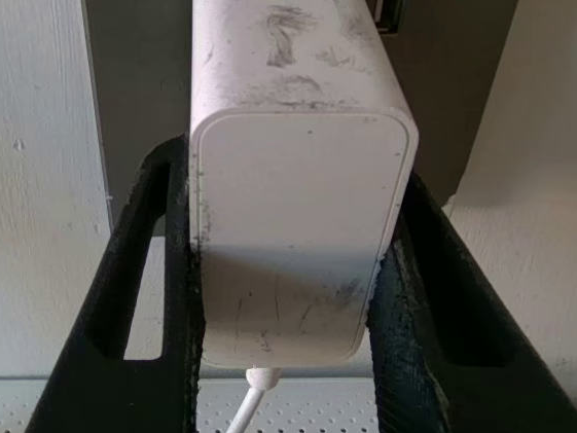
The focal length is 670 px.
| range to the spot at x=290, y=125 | 3.4 in |
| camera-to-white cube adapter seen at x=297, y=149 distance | 3.5 in |
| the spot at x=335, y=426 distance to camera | 8.0 in |
